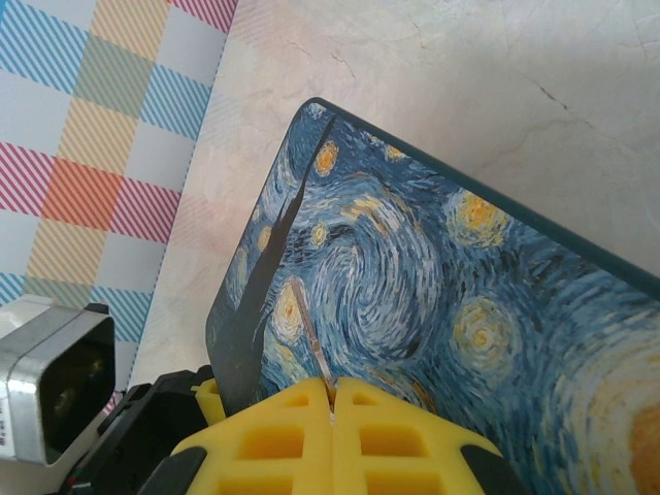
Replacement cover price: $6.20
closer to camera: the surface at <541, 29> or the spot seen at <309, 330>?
spot seen at <309, 330>
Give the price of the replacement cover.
$6.20
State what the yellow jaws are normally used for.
grasping and holding objects
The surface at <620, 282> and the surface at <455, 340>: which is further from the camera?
surface at <455, 340>
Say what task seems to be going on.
gripping a thin object
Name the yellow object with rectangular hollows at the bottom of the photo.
gripper fingers
